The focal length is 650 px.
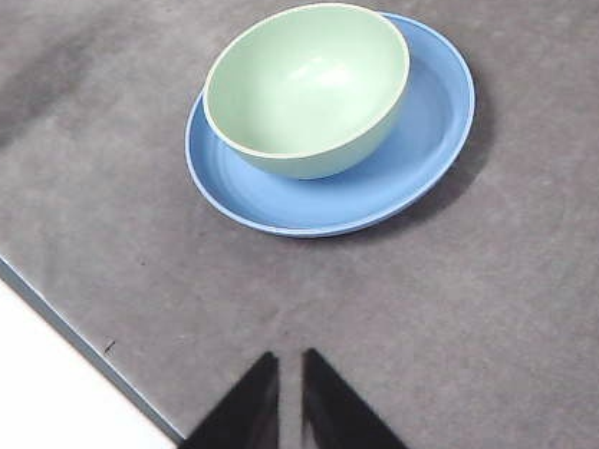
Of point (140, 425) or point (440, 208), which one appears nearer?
point (140, 425)

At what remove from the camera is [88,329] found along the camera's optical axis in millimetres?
416

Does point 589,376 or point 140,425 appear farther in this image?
point 140,425

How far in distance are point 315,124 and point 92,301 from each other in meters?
0.19

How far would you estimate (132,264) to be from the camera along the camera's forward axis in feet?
1.43

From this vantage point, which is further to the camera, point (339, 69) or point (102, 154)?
point (102, 154)

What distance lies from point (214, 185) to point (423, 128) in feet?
0.48

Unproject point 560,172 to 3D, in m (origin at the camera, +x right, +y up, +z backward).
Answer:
(0.159, 0.032, -0.398)

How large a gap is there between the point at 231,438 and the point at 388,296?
0.30 meters

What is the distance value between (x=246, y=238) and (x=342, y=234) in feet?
0.21

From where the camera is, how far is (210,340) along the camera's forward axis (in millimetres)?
392

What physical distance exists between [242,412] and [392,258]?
30.4 centimetres

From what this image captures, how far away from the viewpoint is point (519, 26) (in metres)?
0.47

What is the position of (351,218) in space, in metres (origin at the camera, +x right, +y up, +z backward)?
(0.033, 0.004, -0.409)

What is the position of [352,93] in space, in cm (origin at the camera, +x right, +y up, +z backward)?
(3.7, 9.1, -45.0)

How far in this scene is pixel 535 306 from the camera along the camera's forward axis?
14.09 inches

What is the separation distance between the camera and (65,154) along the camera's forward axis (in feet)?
1.67

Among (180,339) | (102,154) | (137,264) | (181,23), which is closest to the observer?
(180,339)

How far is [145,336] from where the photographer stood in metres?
0.40

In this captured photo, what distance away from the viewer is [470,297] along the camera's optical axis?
0.37 metres

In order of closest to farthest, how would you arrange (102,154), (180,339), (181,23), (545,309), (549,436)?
1. (549,436)
2. (545,309)
3. (180,339)
4. (102,154)
5. (181,23)

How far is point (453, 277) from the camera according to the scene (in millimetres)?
378

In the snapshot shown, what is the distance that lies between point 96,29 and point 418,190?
0.36 m
